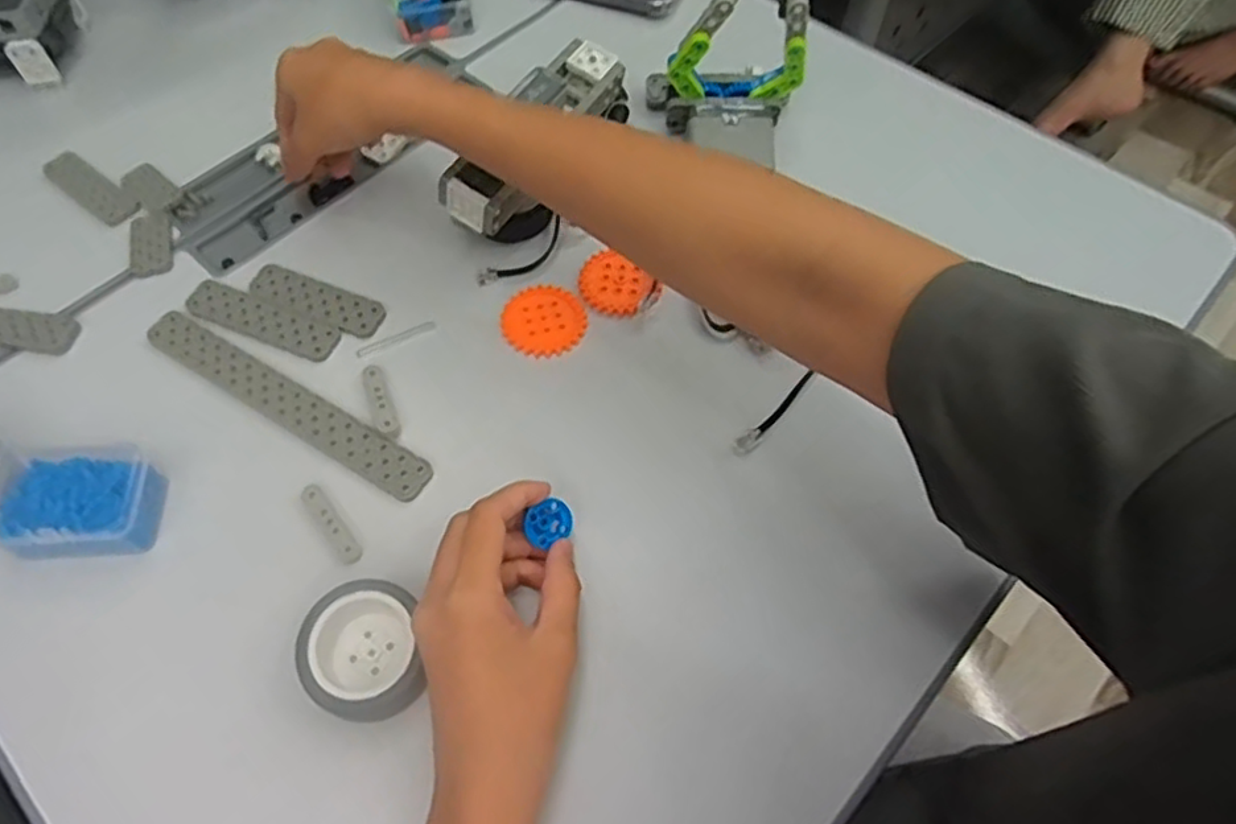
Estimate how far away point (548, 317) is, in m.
0.460
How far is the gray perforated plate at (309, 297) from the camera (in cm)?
47.3
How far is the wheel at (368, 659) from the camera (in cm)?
35.4
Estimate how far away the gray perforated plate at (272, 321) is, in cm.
46.6
